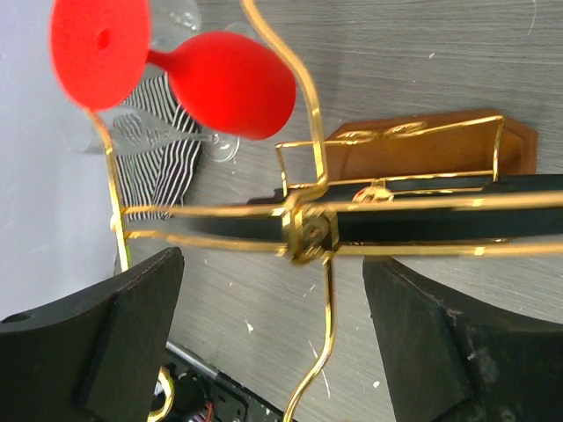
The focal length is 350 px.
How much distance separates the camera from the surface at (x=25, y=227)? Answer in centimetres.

57.0 cm.

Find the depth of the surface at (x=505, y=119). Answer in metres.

0.313 m.

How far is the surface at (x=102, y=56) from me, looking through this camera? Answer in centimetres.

17.9 cm.

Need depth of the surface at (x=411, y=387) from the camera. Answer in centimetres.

9.8 cm.

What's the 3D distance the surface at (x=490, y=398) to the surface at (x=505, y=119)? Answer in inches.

12.7 in.

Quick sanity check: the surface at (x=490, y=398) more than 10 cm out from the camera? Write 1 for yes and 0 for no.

0

